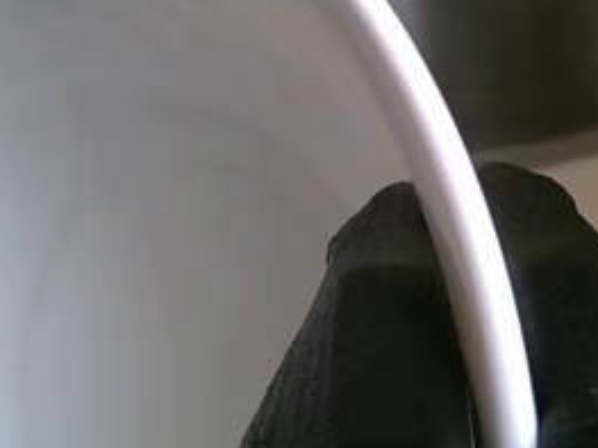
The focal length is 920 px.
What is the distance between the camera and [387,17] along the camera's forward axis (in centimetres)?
6.7

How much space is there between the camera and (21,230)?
13.9cm

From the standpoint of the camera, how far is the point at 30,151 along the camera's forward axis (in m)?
0.135

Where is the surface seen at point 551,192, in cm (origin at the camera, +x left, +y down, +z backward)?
(-2.2, -0.3, -7.7)

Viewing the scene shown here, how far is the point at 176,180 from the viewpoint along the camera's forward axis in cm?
12.8

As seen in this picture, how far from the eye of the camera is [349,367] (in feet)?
0.204

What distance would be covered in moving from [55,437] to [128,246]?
0.031 m

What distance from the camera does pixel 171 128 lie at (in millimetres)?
125

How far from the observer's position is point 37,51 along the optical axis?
127 mm

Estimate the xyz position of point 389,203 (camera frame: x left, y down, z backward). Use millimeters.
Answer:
(-7, -2, -74)

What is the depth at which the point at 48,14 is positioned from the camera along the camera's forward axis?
0.400 feet

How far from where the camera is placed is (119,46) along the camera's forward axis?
0.399 feet

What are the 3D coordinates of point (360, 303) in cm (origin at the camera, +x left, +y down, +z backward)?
(-0.4, 0.6, -6.6)

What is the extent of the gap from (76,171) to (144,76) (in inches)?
0.80
